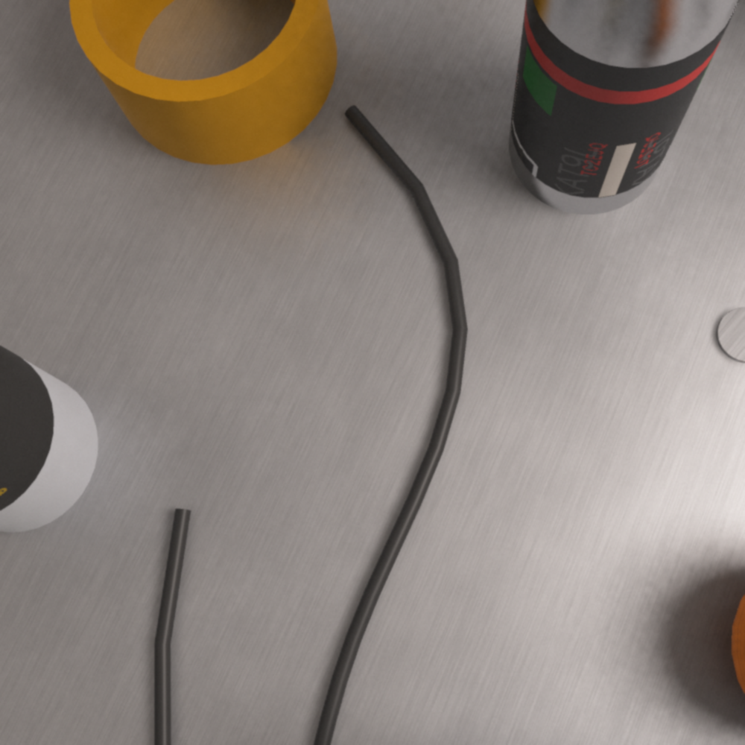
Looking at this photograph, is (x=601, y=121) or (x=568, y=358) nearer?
(x=601, y=121)

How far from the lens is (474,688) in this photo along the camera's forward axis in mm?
314

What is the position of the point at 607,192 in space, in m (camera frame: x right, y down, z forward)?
(0.084, -0.065, 0.334)

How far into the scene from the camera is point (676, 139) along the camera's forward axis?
14.05 inches

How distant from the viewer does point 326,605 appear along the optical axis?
12.79 inches

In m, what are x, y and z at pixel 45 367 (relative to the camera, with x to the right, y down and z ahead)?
(-0.125, -0.002, 0.355)

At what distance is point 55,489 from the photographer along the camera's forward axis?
0.32 meters

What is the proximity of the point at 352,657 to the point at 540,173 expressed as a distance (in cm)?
18.3

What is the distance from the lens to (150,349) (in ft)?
1.16

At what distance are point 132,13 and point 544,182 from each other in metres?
0.18

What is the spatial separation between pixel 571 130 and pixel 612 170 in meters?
0.03

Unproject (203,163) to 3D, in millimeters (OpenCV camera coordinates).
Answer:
(-67, -83, 370)

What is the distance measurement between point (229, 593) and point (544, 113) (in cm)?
19.5

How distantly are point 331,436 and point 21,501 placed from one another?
0.354 feet

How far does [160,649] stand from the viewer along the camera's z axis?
0.32 m

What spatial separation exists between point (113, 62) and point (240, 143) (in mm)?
54

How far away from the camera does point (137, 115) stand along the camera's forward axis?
0.35 meters

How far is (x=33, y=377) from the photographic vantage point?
303 millimetres

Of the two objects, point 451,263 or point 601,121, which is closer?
point 601,121

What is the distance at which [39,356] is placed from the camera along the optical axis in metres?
0.36

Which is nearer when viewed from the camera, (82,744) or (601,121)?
(601,121)
